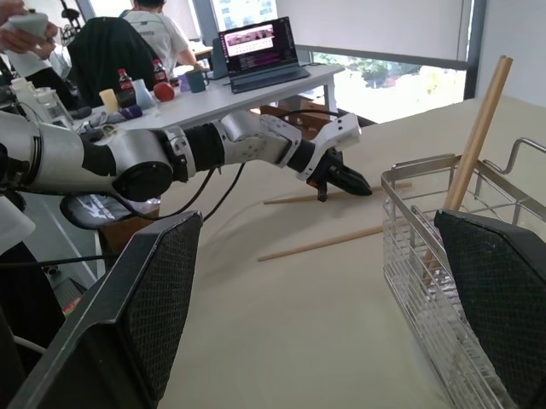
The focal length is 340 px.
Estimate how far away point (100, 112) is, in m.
1.436
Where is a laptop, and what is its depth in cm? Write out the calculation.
Location: (260, 55)
Opposite edges: (226, 63), (294, 47)
Span in pixels = sqrt((294 - 226)^2 + (63 - 47)^2) = 70 px
Physical span: about 29.9 cm
Distance from the camera = focal length * physical span / span in pixels = 340 * 29.9 / 70 = 145.2 cm
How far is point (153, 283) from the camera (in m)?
0.067
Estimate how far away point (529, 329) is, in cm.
6.5
